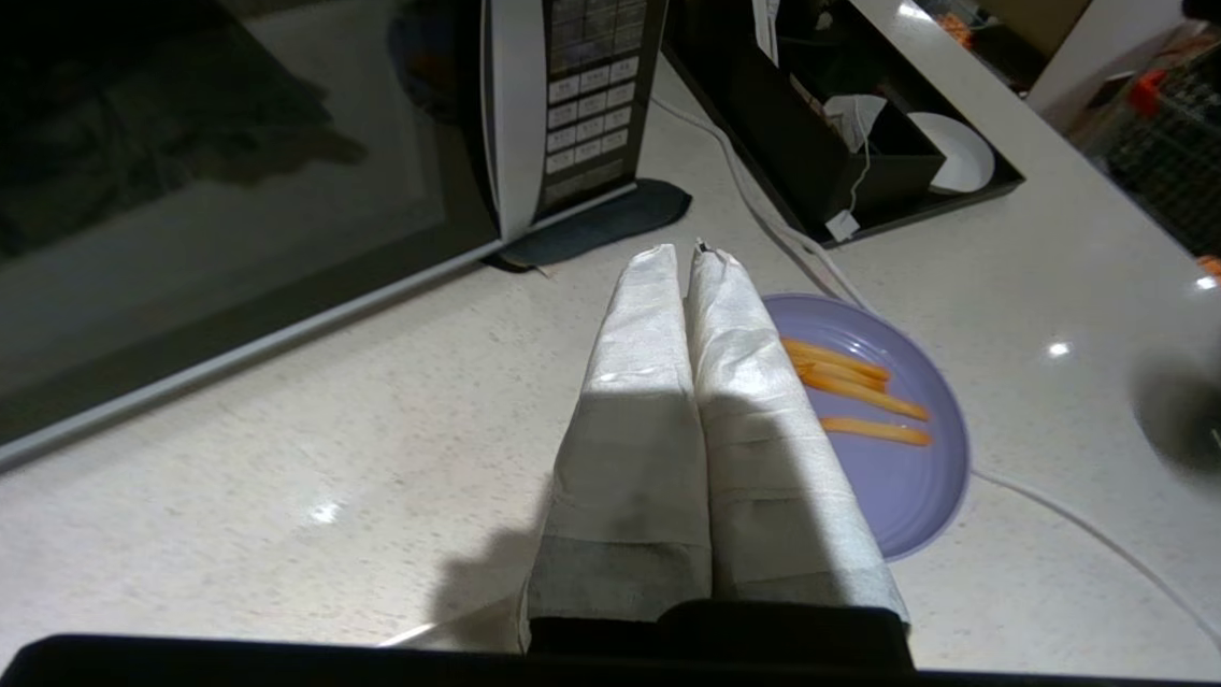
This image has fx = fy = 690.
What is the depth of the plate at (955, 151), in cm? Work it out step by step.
Real size ≈ 7.4 cm
Edges: (945, 116), (968, 191)
Size in pixels = √((968 − 945)² + (191 − 116)²) = 78 px
Distance = focal length × real size / size in pixels = 690 × 7.4 / 78 = 65.5 cm
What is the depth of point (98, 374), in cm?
35.5
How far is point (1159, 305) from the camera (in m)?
0.592
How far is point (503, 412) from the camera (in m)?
0.450
